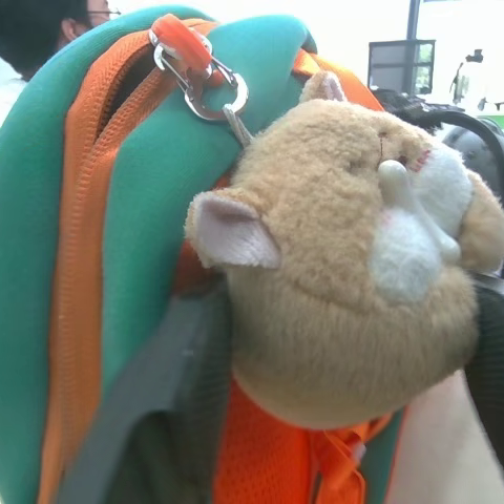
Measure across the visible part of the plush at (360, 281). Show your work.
Actual size ≈ 6.5 cm
Edges: (238, 162), (453, 372)
Size in pixels = √((453 - 238)² + (372 - 162)²) = 301 px
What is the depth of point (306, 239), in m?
0.081
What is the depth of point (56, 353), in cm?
10.8
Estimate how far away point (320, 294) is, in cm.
7.9
